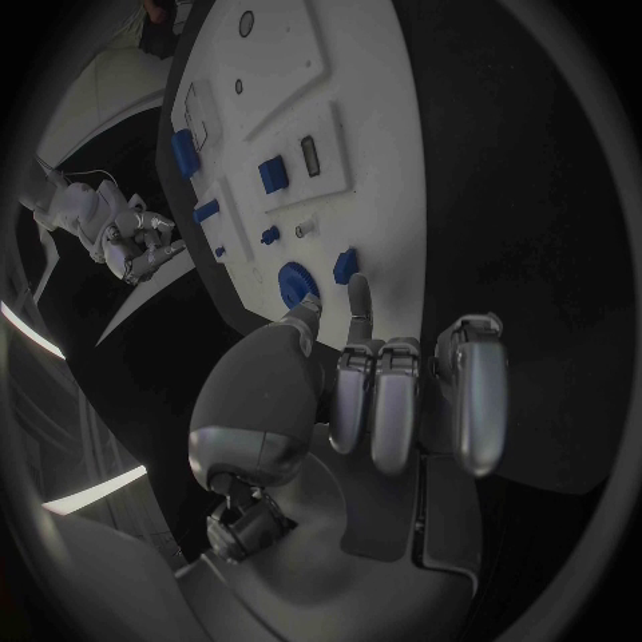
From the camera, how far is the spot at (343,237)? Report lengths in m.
0.143 metres
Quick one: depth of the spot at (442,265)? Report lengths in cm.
10.7 centimetres
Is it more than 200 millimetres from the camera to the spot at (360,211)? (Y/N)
N
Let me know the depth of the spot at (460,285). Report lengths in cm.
10.4 centimetres
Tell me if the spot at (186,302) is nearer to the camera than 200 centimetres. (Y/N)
Y
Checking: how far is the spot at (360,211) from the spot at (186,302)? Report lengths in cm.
145.9 centimetres
